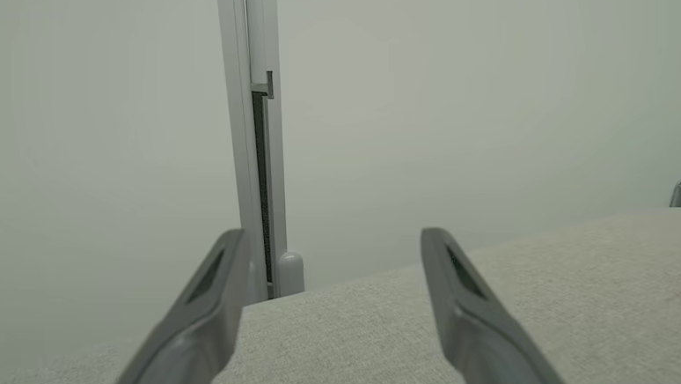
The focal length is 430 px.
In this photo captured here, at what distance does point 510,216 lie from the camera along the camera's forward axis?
0.826 meters

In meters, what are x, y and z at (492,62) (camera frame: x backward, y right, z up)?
(-0.700, 0.250, 0.212)

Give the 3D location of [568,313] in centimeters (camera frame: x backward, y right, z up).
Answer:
(-30.2, 16.7, -8.8)

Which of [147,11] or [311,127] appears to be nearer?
[147,11]

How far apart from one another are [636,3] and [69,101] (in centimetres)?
94.0

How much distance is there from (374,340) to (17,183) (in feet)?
1.544

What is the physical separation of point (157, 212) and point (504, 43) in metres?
0.591

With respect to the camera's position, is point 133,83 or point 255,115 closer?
point 133,83

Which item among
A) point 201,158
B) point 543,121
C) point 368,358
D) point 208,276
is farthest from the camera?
point 543,121

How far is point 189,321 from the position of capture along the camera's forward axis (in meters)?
0.074

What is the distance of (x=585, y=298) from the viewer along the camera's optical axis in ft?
1.057

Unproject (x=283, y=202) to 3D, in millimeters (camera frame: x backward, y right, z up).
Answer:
(-640, -81, -15)

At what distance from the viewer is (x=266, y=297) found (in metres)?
0.670

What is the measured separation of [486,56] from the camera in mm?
693

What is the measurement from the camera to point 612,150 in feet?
2.891

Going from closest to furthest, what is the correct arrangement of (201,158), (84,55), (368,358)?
1. (368,358)
2. (84,55)
3. (201,158)

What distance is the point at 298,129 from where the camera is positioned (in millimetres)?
614

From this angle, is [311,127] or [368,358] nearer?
[368,358]

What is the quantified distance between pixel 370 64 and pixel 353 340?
0.449 meters

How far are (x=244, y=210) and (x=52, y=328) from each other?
29.7 centimetres

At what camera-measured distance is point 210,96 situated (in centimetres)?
55.7

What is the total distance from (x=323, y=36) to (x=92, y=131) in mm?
314

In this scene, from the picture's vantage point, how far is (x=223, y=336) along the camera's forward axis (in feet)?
0.262
